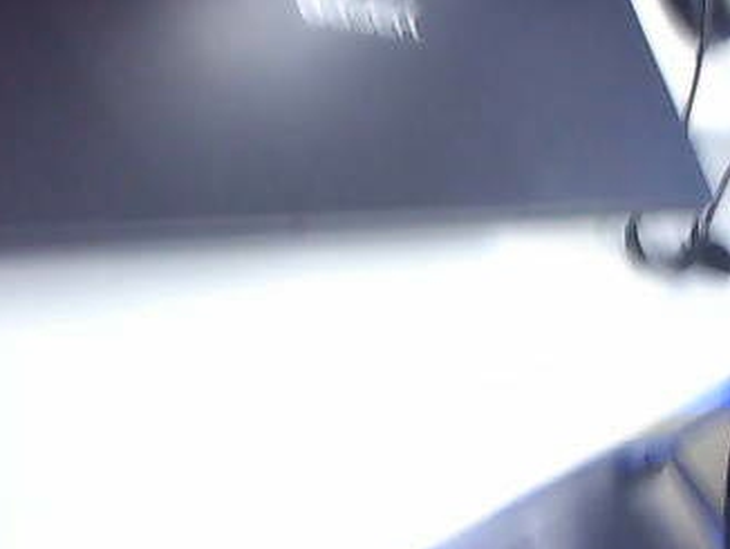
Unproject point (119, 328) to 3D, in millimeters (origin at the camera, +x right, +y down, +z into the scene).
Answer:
(-71, 16, 311)

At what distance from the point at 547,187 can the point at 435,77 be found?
55 millimetres

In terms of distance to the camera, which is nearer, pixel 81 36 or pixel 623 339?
pixel 81 36

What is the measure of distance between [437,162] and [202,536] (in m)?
0.130

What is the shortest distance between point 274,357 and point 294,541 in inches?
2.33

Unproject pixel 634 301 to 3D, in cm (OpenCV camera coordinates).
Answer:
(13.3, 1.4, 48.9)

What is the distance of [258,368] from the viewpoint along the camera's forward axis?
33.7 cm

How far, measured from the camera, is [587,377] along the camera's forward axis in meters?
0.445

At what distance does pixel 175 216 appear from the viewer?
0.246 m

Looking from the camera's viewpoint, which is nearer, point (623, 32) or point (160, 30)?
point (160, 30)

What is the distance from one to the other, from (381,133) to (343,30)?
0.035m

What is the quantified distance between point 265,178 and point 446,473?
0.497ft

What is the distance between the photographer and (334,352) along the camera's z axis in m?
0.359

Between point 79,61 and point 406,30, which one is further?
point 406,30

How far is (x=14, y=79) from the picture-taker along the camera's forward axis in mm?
234

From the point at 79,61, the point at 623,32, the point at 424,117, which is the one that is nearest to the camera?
the point at 79,61

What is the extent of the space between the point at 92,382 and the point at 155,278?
0.040 metres

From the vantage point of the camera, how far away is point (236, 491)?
315mm

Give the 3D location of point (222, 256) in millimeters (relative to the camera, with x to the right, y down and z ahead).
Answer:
(-46, -6, 345)

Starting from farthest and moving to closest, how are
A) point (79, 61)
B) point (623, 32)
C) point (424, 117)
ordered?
point (623, 32), point (424, 117), point (79, 61)

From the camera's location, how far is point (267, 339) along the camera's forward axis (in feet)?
1.125

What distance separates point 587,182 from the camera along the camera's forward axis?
1.196ft

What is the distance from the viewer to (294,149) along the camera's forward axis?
279mm
